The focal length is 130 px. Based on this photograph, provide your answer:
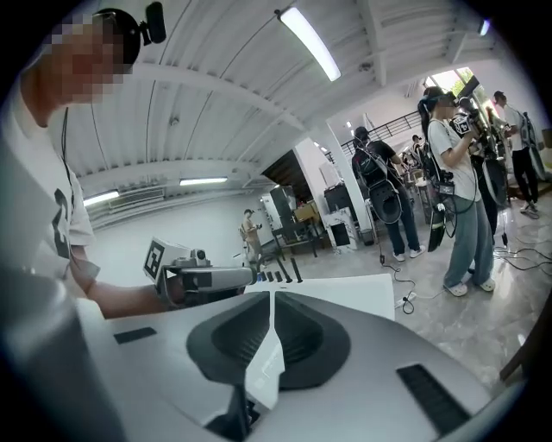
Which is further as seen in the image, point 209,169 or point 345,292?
point 209,169

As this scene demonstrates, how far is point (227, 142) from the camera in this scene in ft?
7.25

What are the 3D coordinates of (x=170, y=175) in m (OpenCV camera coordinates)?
(-2.220, -1.090, 2.268)

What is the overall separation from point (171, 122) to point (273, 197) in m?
3.06

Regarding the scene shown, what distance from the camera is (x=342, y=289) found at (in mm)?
639

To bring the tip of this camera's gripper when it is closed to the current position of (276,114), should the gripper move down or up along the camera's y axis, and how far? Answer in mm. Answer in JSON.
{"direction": "up", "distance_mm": 1908}

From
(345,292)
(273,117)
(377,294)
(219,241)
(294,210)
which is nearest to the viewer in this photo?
(377,294)

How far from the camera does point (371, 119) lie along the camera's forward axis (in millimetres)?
5108

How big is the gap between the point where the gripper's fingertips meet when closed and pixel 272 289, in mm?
993

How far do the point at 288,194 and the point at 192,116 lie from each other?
2945mm

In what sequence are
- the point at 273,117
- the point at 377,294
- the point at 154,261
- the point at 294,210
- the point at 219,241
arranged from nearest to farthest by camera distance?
the point at 154,261 → the point at 377,294 → the point at 273,117 → the point at 294,210 → the point at 219,241

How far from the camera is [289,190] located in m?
3.81

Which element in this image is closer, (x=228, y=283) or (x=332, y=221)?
(x=228, y=283)

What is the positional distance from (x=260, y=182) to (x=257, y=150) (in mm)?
1806

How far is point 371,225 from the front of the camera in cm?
215.7

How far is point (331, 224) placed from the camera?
2.32 m

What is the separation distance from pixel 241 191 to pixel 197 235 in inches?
80.65

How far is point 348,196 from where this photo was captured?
101.23 inches

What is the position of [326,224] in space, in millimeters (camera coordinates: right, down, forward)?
(1005, -43, 2379)

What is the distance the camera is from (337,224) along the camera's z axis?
2.25m

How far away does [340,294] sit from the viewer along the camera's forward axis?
0.62 m

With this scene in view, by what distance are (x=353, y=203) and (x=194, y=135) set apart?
312.0 centimetres

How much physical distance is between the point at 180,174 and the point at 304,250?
3.60 metres

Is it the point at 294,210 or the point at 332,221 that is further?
the point at 294,210

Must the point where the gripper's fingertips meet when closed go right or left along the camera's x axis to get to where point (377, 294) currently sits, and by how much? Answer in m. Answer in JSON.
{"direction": "right", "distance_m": 0.497}

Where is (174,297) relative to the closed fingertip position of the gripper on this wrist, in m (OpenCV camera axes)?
(-0.138, 0.051, 0.043)

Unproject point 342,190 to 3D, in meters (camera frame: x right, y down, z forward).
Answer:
(1.525, -0.793, 2.625)
